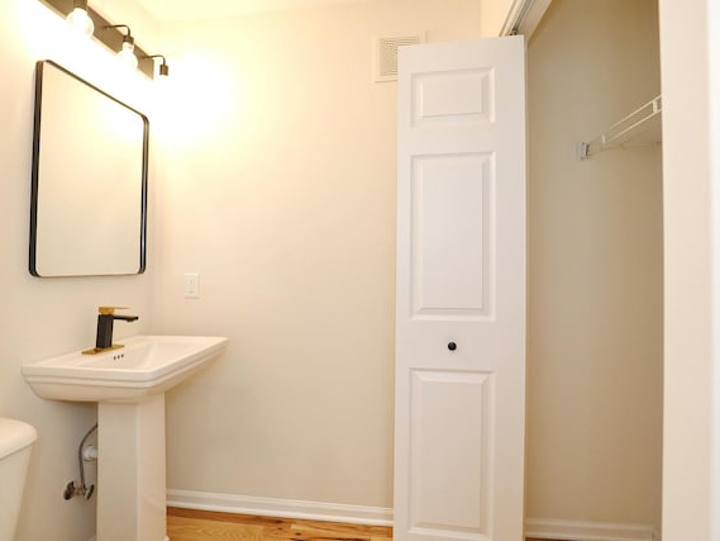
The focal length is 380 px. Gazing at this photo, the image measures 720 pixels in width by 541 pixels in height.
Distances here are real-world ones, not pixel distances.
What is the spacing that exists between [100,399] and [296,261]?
1032mm

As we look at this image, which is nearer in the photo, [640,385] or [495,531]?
[495,531]

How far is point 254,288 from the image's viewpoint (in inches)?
80.0

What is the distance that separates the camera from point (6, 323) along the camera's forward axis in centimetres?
127

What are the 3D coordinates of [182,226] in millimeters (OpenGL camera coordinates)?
(-982, 244, -2077)

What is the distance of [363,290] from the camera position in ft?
6.48

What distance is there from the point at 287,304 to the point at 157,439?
830 mm

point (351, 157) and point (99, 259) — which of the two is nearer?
point (99, 259)

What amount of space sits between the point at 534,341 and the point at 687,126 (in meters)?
1.48

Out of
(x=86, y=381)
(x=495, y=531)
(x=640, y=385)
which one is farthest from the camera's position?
(x=640, y=385)

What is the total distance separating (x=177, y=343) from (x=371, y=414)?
1.02m

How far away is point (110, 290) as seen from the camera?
1.75 meters

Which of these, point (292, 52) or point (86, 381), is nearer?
point (86, 381)

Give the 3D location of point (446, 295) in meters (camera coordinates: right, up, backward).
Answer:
(0.35, -0.10, -1.57)

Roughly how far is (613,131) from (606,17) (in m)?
0.66

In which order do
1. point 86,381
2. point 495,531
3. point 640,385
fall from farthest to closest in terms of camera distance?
point 640,385
point 495,531
point 86,381

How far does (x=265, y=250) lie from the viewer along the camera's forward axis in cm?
203

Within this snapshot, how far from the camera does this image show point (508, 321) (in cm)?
153

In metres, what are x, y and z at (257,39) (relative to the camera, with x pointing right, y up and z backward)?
(-0.55, 1.24, -2.04)

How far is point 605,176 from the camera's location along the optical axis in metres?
1.87

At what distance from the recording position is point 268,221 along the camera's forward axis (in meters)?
2.02

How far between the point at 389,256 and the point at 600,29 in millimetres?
1487

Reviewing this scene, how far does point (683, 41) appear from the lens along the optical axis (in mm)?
606
